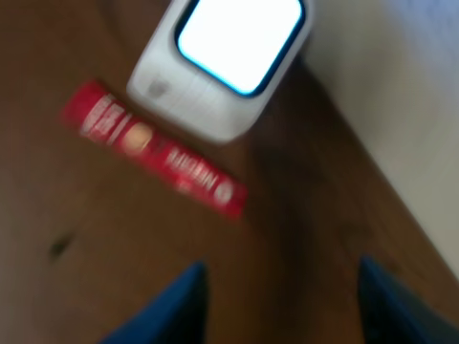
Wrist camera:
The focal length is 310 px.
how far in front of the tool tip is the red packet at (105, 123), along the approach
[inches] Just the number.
6.1
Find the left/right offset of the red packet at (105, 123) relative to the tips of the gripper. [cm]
13.1 left
